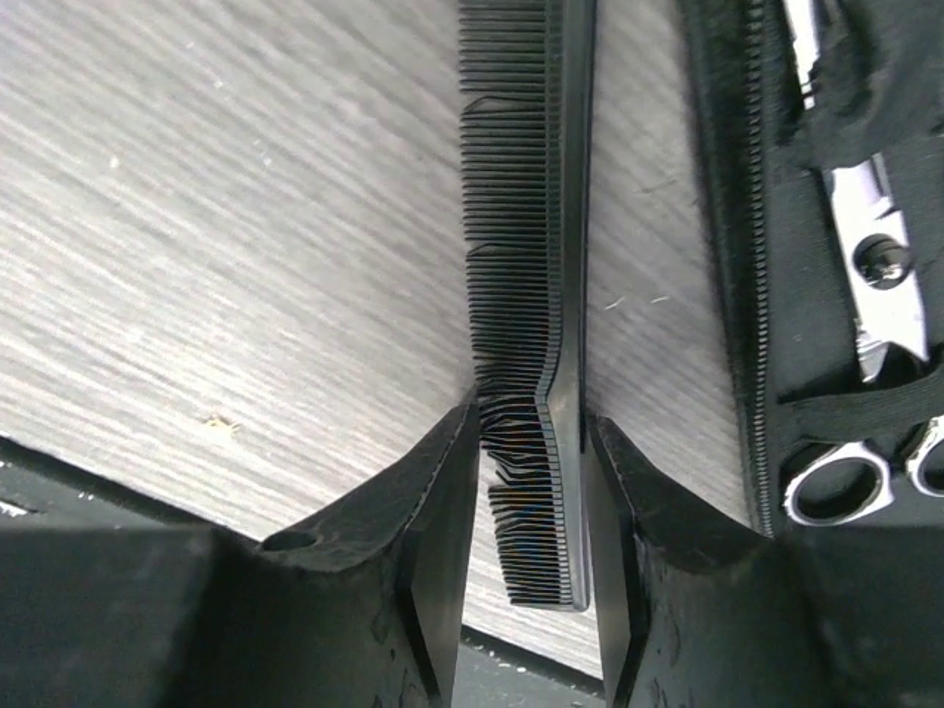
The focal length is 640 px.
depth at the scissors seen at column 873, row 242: 11 cm
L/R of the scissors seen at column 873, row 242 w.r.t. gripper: right
